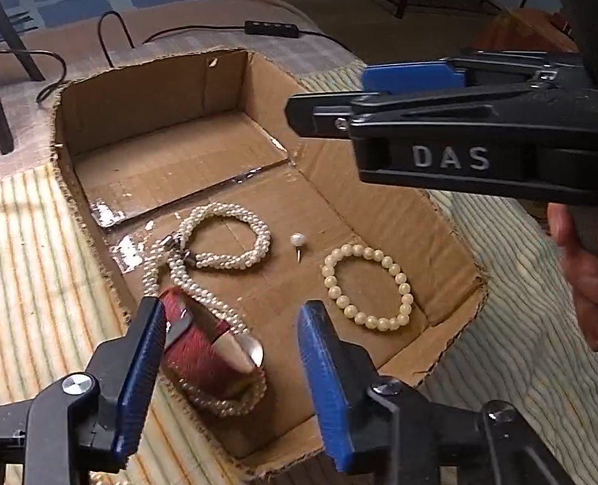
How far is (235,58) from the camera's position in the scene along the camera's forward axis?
29.3 centimetres

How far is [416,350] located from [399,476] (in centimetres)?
16.4

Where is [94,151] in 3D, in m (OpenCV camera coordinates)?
(-0.153, -0.068, 0.266)

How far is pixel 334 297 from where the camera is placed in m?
0.24

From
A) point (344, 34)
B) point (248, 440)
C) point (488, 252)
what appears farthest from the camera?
point (344, 34)

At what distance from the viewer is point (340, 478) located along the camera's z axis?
0.19 m

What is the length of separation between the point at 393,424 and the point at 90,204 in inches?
9.18

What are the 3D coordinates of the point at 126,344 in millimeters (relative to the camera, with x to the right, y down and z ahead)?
(-41, 26, 88)

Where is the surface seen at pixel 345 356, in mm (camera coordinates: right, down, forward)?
(13, 30, 102)

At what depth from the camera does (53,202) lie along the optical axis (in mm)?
237

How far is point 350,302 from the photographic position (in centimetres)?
24.0

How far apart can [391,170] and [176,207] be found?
0.18 meters

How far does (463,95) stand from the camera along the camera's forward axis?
3.91 inches

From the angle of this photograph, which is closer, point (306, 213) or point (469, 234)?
point (306, 213)

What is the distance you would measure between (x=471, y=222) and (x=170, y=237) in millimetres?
251

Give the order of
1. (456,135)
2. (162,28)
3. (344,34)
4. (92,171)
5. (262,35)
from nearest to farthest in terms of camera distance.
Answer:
1. (456,135)
2. (92,171)
3. (162,28)
4. (262,35)
5. (344,34)

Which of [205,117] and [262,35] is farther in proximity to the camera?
[262,35]

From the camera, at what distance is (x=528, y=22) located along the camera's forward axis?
1.20 m

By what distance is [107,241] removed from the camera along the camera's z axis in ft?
0.74

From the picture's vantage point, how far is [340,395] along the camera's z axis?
0.09 meters

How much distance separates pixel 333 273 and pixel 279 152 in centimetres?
11.6

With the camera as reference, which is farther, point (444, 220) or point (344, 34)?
point (344, 34)

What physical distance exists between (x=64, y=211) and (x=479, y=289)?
266 millimetres
